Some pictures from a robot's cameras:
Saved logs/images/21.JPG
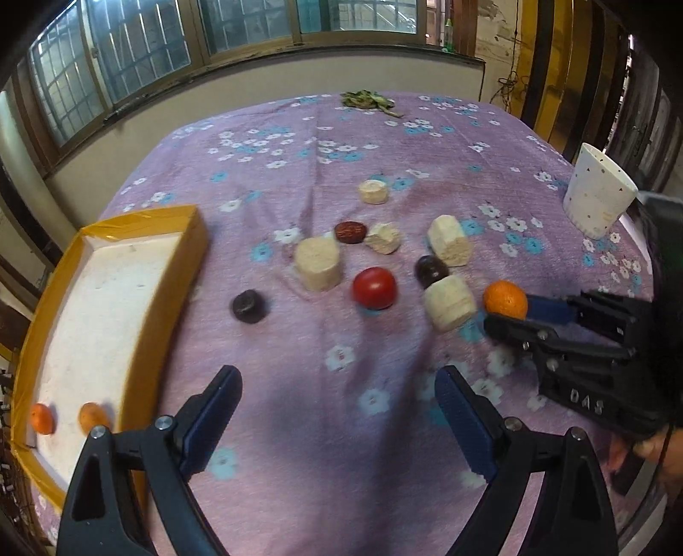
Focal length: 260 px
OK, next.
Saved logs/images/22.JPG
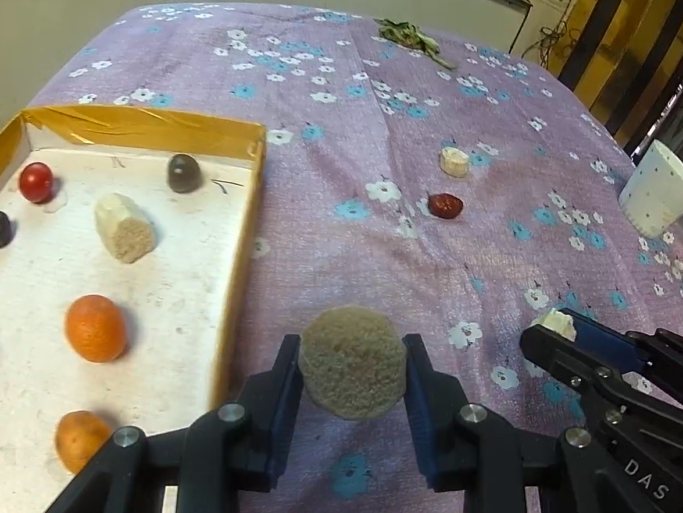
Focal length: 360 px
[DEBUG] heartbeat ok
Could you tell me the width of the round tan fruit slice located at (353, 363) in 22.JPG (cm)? 3.1 cm.
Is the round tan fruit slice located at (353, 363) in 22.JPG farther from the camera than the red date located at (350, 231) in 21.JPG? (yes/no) No.
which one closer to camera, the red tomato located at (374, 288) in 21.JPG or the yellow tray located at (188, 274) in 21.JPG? The red tomato.
